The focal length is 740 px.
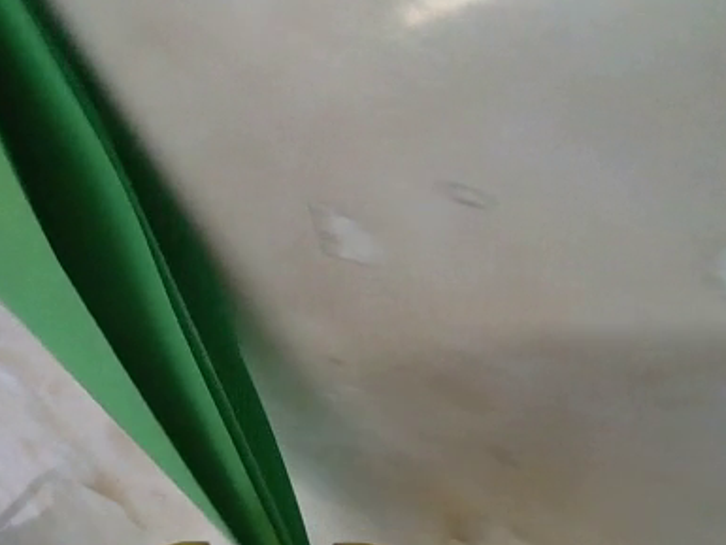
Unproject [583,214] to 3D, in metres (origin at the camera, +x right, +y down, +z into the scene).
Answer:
(0.017, -0.005, 0.061)

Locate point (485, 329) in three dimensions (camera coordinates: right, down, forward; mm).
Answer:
(11, 5, 73)

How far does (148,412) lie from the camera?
0.114 meters

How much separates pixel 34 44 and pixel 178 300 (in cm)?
4.1

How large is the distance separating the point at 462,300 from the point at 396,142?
16 mm

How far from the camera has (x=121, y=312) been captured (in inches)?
4.35

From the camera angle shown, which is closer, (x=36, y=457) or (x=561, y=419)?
(x=561, y=419)

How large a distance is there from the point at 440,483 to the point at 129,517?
10.4cm

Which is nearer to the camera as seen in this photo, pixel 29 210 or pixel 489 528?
pixel 489 528

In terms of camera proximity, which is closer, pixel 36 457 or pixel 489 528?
pixel 489 528

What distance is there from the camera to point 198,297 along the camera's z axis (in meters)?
0.102

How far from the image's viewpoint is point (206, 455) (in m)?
0.105

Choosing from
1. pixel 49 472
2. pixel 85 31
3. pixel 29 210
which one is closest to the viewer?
pixel 85 31

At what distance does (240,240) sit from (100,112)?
0.029 meters

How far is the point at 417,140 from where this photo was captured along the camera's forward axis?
68 millimetres

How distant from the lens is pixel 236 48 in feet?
0.255

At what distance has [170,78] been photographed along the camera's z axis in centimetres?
8.7

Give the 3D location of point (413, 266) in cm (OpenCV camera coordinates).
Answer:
(0.5, -0.1, 7.5)

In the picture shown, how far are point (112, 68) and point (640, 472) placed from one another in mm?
76

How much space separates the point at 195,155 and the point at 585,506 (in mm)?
58

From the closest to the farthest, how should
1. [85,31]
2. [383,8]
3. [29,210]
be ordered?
[383,8] < [85,31] < [29,210]

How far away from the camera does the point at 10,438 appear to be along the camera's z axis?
204 mm

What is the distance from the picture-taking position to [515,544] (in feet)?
0.271
